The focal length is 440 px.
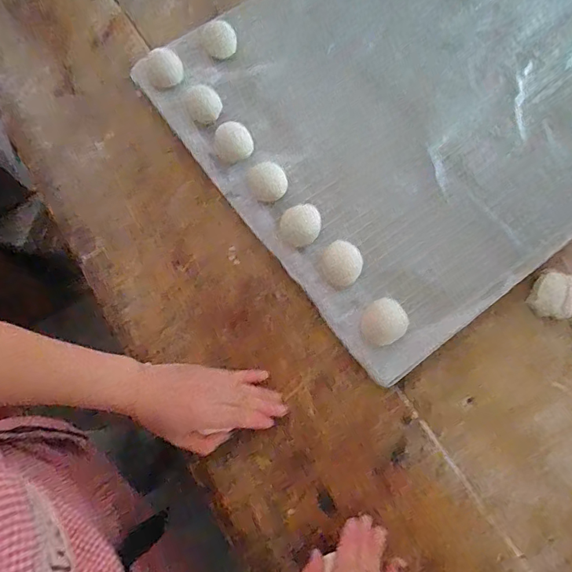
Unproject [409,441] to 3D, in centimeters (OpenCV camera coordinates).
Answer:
(12.7, 16.0, 45.1)

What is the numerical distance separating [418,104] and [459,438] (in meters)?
0.400

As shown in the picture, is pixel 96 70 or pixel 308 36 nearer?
pixel 308 36

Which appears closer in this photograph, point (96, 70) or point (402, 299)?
point (402, 299)

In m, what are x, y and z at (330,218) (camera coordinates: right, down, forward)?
(0.051, -0.077, 0.502)

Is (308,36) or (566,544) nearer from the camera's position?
(566,544)

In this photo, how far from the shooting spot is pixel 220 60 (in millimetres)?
562

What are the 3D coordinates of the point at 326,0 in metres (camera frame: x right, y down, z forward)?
(0.053, -0.373, 0.573)

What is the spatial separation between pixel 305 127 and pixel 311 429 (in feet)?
1.172

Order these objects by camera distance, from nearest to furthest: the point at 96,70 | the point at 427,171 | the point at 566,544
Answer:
the point at 566,544 → the point at 427,171 → the point at 96,70

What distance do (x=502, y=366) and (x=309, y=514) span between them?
253mm

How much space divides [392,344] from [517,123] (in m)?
0.325

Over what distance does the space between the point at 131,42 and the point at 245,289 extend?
405 millimetres

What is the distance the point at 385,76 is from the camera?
56.5 cm

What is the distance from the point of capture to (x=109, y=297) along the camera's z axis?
19.93 inches

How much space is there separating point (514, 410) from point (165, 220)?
44.3cm

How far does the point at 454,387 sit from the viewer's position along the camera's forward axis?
465 mm

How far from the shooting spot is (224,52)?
562mm

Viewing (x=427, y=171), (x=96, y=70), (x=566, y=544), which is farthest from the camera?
(x=96, y=70)

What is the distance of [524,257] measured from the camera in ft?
1.572

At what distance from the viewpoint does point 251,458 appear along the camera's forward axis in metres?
0.453

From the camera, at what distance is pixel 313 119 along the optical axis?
0.547 metres

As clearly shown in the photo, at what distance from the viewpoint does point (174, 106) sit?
539 millimetres
